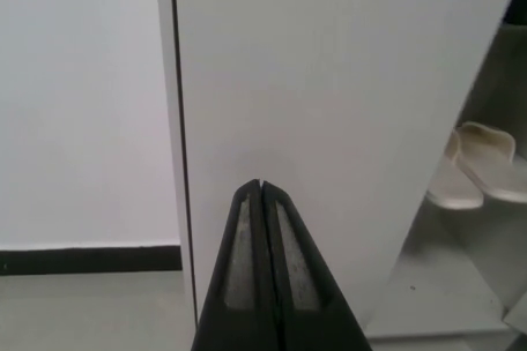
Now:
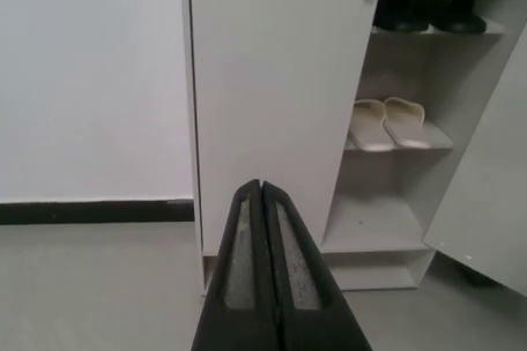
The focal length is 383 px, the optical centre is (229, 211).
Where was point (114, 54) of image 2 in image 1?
[69, 59]
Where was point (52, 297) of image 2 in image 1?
out of view
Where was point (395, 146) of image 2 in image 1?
[485, 199]
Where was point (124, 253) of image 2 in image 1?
[94, 319]
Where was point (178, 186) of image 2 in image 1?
[165, 229]
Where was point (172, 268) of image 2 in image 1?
[157, 342]
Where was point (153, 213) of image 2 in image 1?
[133, 262]
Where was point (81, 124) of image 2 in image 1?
[30, 153]
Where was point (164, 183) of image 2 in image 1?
[147, 226]
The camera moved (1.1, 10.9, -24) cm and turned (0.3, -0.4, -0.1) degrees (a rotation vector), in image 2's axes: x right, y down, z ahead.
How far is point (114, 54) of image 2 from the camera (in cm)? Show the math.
Match in image 1: (69, 59)
Lens distortion: small
Without the rotation = (69, 59) rotated by (-0.3, 0.4, 0.1) degrees = (73, 61)
Parallax in x = 73 - 114 = -41 px
Pixels from centre = 73 - 229 = -156 px
Depth = (focal length × move right - pixels from centre × move ahead) / parallax = (383 × 1.1 - (-156) × (-24)) / (-41) = (421.3 - 3744) / (-41) = -3322.7 / (-41) = 81.0 cm
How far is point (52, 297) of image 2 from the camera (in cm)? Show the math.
Match in image 1: out of view, so can't triangulate
Depth by eye ≈ 90.5 cm
